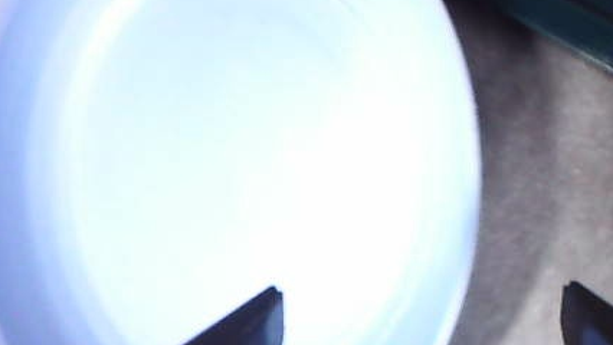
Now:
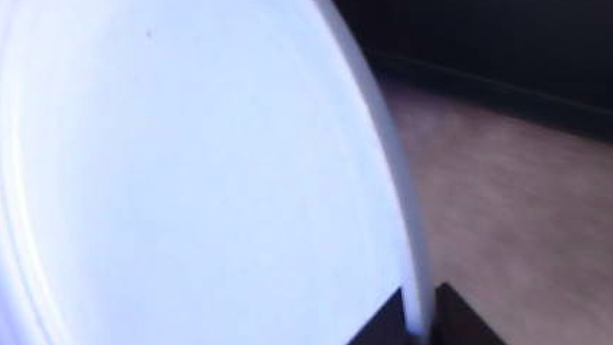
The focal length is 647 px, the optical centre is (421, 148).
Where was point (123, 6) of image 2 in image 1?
out of view
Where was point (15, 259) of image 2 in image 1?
out of view
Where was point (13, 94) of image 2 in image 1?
out of view
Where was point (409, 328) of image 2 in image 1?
on the gripper
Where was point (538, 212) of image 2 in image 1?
out of view
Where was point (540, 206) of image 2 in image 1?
out of view
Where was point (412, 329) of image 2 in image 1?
on the gripper
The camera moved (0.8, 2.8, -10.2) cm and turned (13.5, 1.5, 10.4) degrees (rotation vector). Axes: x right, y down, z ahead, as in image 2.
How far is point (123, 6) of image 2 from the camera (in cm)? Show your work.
Same point in image 1: out of view, so can't triangulate
Estimated depth ~ 16.7 cm
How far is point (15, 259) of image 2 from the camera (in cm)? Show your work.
Same point in image 1: out of view, so can't triangulate
Estimated depth ~ 21.2 cm
